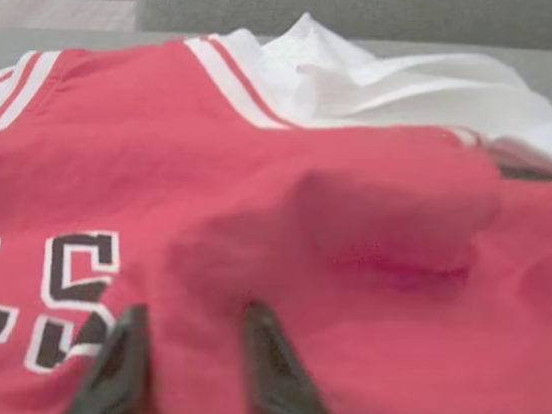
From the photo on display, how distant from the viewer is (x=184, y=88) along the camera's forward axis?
19.7 centimetres

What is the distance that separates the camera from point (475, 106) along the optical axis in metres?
0.181

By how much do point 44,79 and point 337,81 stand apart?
0.124m

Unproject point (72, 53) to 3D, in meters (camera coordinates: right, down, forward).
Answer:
(-0.094, -0.071, 0.228)

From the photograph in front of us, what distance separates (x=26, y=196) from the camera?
0.472 ft

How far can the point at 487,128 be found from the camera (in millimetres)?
174

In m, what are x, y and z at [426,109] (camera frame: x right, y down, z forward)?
(0.049, -0.032, 0.184)

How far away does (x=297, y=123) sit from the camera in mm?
184

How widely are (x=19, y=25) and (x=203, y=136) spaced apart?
1142mm

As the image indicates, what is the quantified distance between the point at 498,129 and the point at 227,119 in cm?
8.6

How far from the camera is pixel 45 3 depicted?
45.09 inches

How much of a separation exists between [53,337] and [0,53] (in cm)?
21.7

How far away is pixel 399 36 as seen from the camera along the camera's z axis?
424 mm

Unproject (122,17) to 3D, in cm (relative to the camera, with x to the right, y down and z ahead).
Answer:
(-32.9, -40.3, 107.7)

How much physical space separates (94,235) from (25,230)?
0.024m

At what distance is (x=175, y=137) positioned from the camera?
155 mm

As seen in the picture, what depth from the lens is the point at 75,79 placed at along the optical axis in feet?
0.696

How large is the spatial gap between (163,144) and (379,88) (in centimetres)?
8.3
